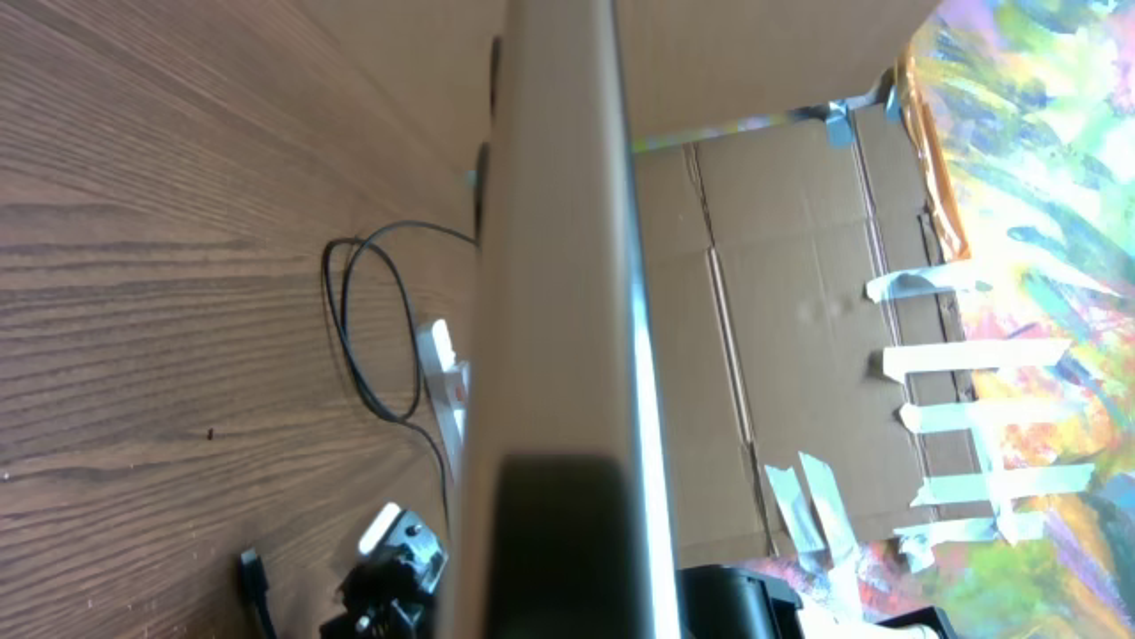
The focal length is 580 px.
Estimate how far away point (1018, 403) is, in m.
1.079
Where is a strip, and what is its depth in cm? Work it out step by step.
Position in the image: (983, 354)
Edges: (882, 365), (1064, 352)
Apparent size = sqrt((1064 - 882)^2 + (365 - 352)^2) = 182 px
Physical size: about 33.7 cm
Distance = focal length * physical size / apparent size = 580 * 33.7 / 182 = 107.4 cm
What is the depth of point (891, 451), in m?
1.095
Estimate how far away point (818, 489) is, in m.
1.102
